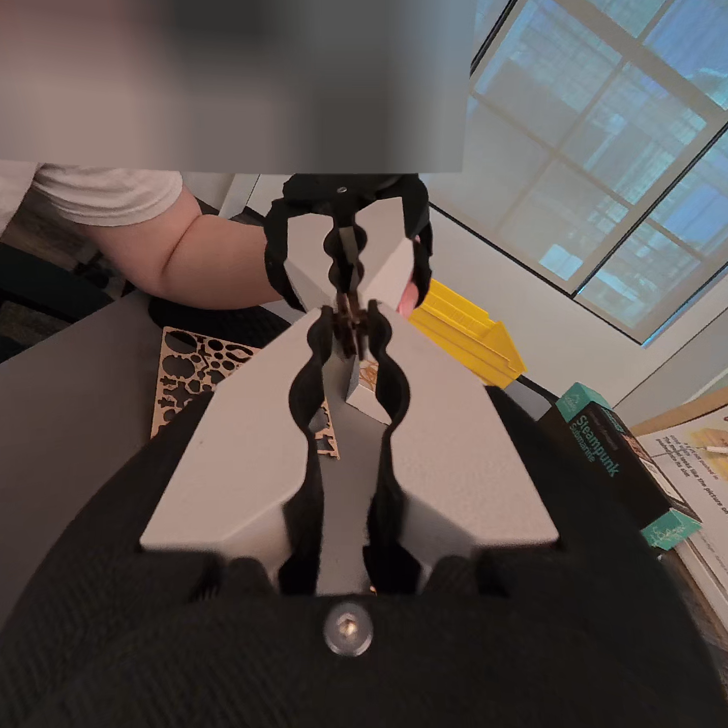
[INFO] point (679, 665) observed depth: 5.3 centimeters
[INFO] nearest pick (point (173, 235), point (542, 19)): Point (173, 235)
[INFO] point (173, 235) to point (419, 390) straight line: 40.4 centimeters
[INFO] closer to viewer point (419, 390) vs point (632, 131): Point (419, 390)
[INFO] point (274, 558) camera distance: 7.5 centimeters
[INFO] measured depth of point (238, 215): 292.2 centimeters
